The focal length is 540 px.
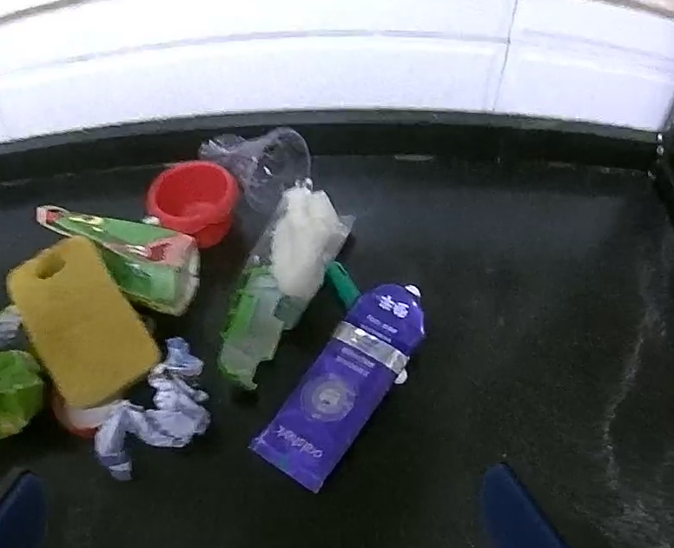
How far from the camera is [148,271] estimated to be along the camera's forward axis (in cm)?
32.6

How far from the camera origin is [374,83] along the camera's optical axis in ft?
1.382

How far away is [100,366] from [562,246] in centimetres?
35.4

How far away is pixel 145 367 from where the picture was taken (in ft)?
0.985

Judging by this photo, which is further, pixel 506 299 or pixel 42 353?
pixel 506 299

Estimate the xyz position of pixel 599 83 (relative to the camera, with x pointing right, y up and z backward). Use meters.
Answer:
(0.235, 0.170, -0.412)

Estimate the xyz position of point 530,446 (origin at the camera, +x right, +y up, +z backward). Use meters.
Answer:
(0.126, -0.107, -0.315)

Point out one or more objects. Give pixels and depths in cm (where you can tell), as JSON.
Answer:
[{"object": "purple tube", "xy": [346, 375], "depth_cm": 32.3}, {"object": "yellow sponge", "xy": [82, 320], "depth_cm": 29.7}, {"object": "green wrapper", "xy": [302, 245], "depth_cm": 33.0}, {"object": "clear plastic cup", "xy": [276, 158]}, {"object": "red cup", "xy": [194, 201], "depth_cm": 39.3}]

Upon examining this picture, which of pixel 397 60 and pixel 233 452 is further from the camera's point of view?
pixel 397 60

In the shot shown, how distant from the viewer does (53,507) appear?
0.280 metres

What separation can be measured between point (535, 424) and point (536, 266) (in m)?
0.128

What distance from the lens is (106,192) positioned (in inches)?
17.29

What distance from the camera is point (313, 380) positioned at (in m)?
0.324

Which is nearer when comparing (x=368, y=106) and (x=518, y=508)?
(x=518, y=508)

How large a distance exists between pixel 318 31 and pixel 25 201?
0.998ft

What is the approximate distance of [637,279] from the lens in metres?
0.394

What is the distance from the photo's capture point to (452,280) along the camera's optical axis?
38.7 centimetres

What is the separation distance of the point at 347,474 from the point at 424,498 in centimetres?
4.9
